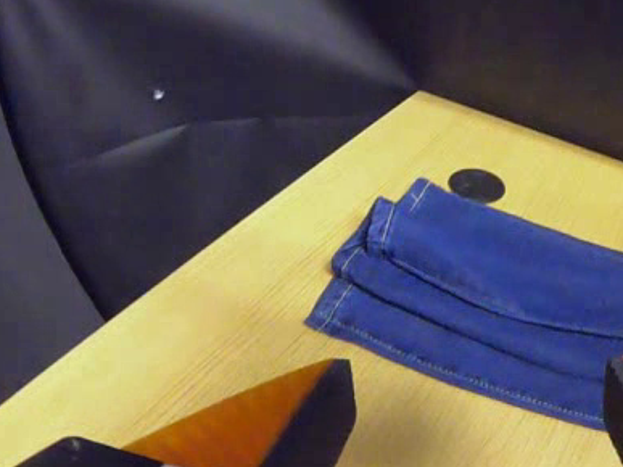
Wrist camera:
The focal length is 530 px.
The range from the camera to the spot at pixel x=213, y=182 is 0.634 m.
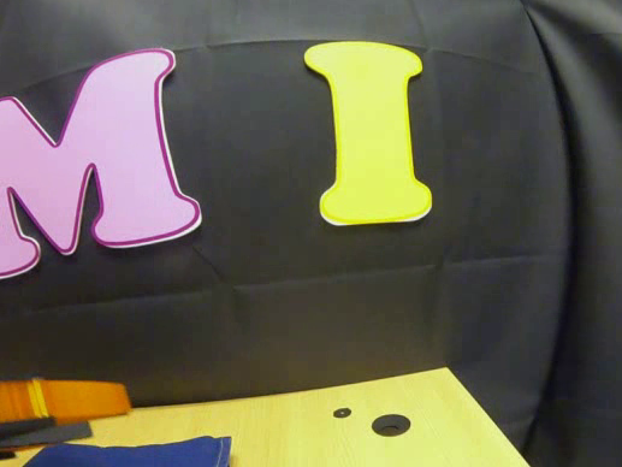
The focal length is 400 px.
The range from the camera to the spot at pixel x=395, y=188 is 0.511 m.
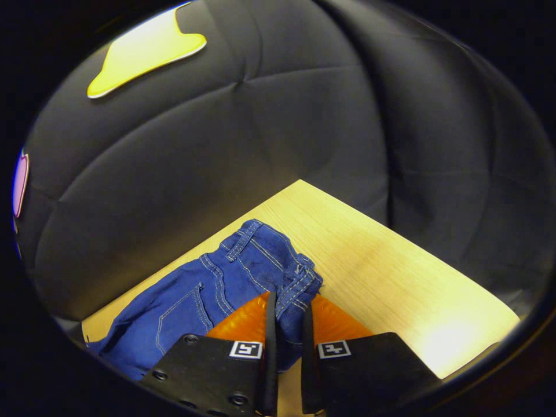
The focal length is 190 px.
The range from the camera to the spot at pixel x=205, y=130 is 0.226 m.
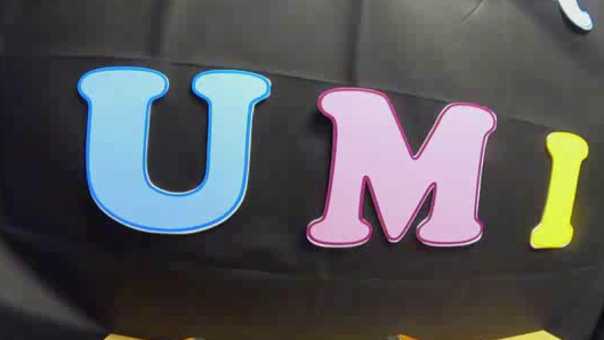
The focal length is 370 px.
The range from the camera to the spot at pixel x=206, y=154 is 0.508 m.
